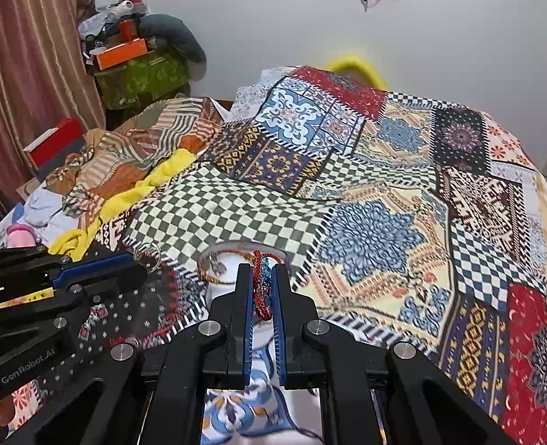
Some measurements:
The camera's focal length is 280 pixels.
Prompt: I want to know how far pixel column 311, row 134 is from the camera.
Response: 0.530 m

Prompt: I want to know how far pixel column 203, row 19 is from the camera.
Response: 1.258 m

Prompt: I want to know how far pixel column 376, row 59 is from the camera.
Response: 1.096 m

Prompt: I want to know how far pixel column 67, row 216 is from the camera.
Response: 0.611 m

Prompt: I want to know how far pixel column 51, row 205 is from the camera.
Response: 0.626 m

